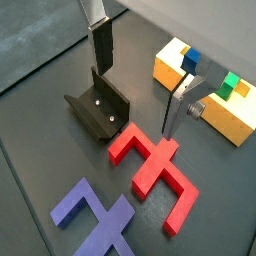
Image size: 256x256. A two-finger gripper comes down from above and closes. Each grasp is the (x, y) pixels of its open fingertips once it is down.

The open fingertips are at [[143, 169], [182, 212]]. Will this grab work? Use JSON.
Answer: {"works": false, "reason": "too_narrow"}

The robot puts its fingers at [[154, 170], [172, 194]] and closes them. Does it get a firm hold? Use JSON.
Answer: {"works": false, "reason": "too_narrow"}

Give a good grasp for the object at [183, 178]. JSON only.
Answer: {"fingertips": [[134, 163], [161, 194]]}

